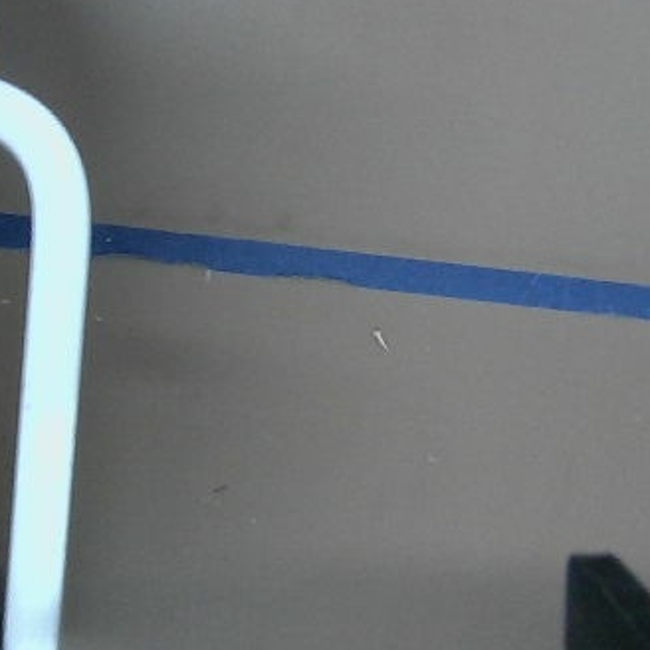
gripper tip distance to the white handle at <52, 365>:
5.5cm
